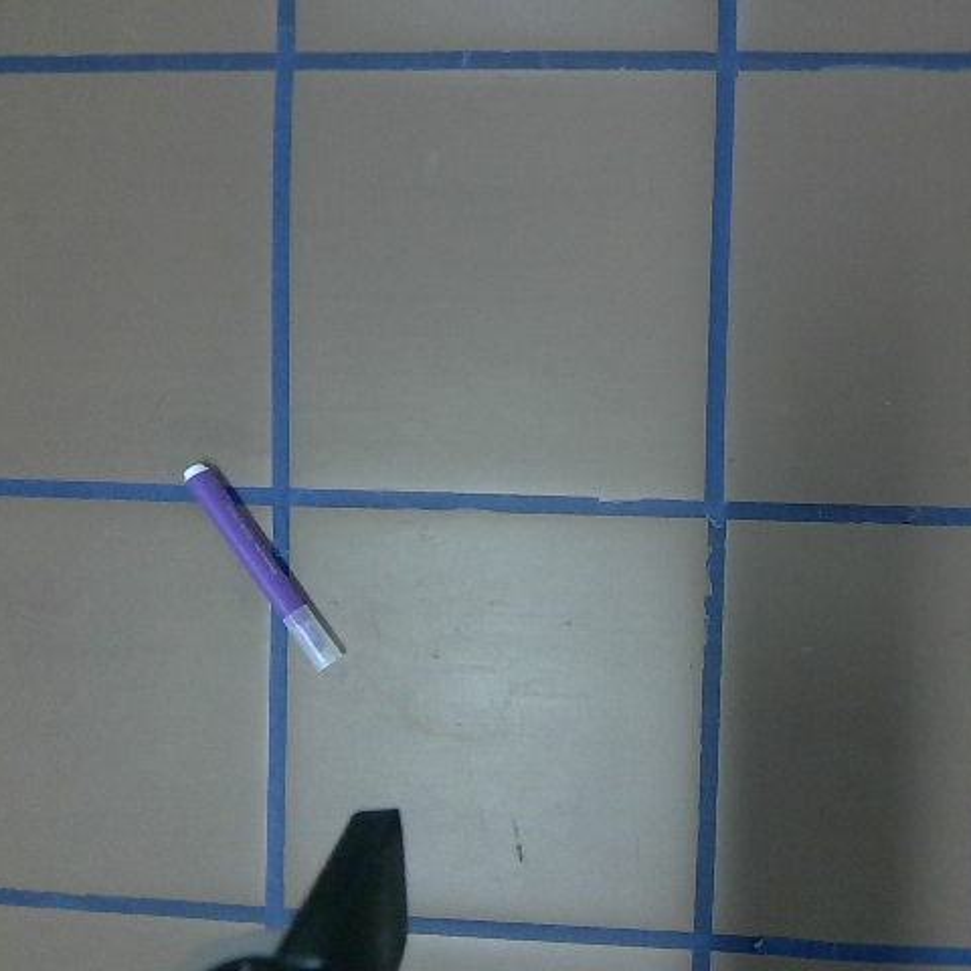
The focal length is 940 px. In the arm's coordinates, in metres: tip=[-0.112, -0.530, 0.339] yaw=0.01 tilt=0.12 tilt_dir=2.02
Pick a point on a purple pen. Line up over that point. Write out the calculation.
Purple pen: at (235, 524)
Going straight down, the gripper lands at: (673, 587)
Offset right in the image ≈ -0.242 m
Offset up in the image ≈ 0.040 m
Image right, in the arm's axes = (cos(yaw), sin(yaw)) = (cos(0.01), sin(0.01)) = (1.000, 0.010)
Image up, in the arm's axes = (-sin(yaw), cos(yaw)) = (-0.010, 1.000)
Move = offset right × image right + offset up × image up = -0.242 × (1.000, 0.010) + 0.040 × (-0.010, 1.000) = (-0.242, 0.038) m
Target = tip + move = (-0.112, -0.530) + (-0.242, 0.038) = (-0.354, -0.492) m
Length of the move = √((-0.242)² + 0.038²) = 0.245 m
Already lined up (within 0.02 m)? 0.245 ≥ 0.02, so no
